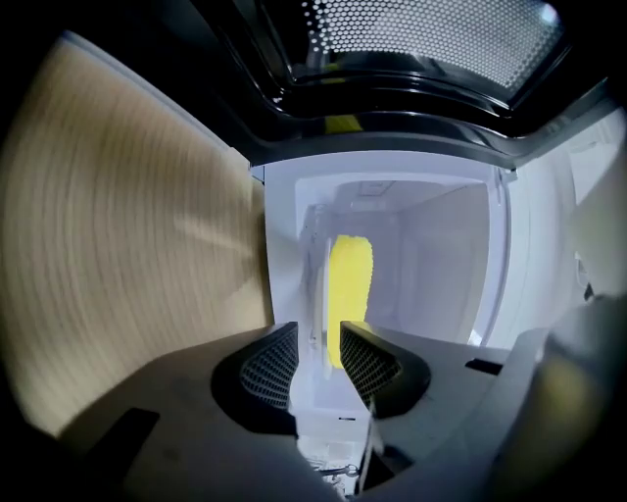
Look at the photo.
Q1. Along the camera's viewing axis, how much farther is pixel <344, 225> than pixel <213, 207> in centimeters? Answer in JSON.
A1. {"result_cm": 24.7}

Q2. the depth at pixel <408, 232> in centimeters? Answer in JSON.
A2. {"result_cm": 28.4}

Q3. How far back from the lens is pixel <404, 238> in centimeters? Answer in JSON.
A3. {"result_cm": 30.0}

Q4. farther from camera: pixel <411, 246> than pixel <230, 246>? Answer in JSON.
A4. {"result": true}

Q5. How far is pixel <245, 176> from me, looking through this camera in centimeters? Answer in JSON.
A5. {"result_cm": 9.9}

